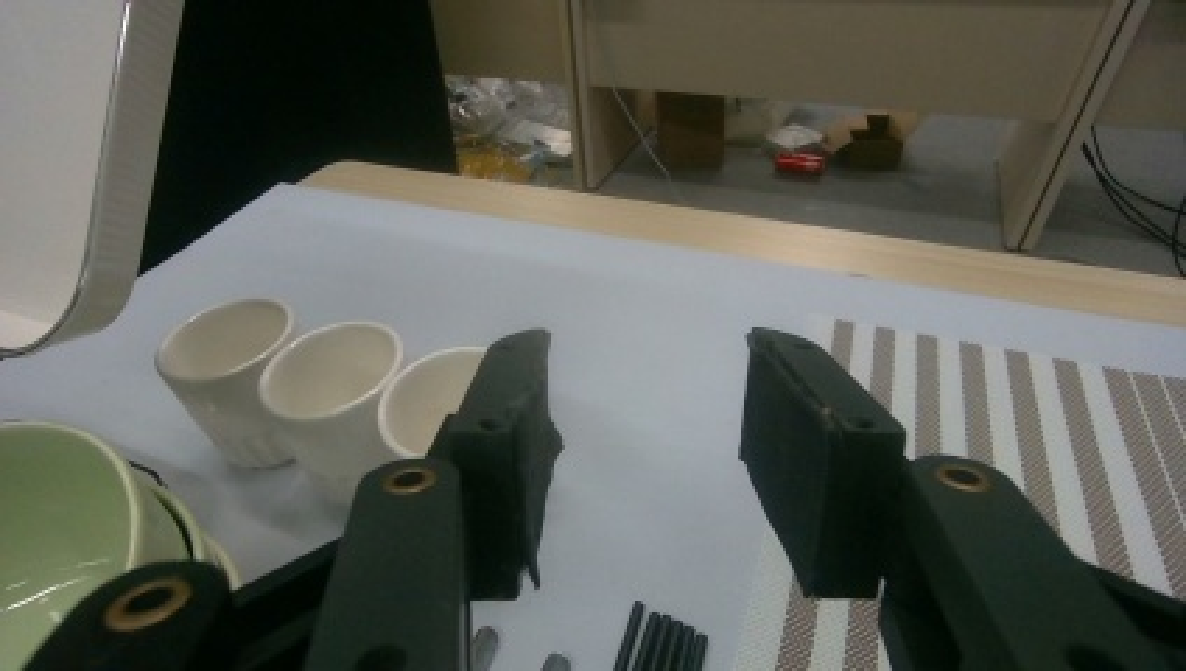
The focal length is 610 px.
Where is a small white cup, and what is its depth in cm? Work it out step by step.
Pixel: (216, 353)
Edge pixels: (220, 447), (226, 302)
Size in pixels = √((226 - 220)² + (447 - 302)²) = 145 px
Real size ≈ 7.4 cm
Depth = focal length · real size / size in pixels = 610 · 7.4 / 145 = 31.1 cm
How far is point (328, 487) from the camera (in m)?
0.279
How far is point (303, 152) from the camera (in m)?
1.186
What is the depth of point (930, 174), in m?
1.877
